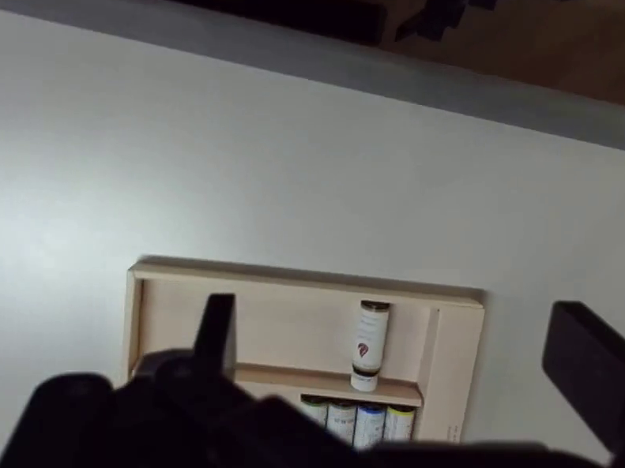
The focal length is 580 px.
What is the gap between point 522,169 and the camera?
1.588ft

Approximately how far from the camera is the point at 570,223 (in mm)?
496

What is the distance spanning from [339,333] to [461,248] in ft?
0.411

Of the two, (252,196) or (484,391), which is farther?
(484,391)

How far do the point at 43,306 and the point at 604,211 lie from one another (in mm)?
476

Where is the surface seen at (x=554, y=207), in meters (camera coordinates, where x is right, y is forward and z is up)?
(0.200, 0.493, 0.021)

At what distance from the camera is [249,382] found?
1.580 ft

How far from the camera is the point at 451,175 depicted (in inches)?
18.90

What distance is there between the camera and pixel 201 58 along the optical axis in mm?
446

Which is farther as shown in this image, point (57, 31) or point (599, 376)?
point (57, 31)

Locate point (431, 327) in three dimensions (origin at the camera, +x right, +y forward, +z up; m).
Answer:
(0.099, 0.491, -0.080)

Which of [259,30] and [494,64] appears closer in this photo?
[259,30]

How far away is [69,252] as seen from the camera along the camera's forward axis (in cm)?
46.6

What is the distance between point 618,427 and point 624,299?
1.421 feet

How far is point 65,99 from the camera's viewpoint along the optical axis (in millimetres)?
443

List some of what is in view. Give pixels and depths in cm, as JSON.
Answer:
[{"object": "bottle", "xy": [369, 340], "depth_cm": 47.6}]

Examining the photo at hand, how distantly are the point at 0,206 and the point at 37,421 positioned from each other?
41.6 cm

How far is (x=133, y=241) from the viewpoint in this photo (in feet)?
1.536
